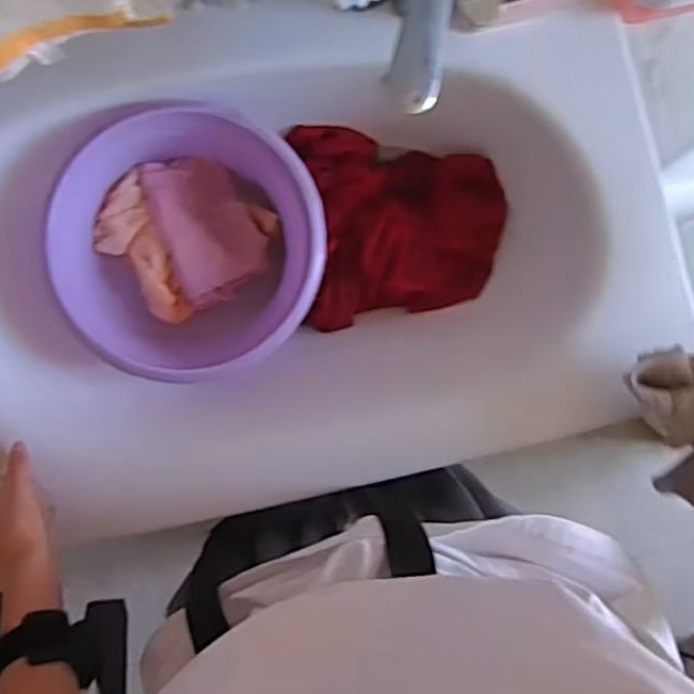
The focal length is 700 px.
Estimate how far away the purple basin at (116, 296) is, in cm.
68.0
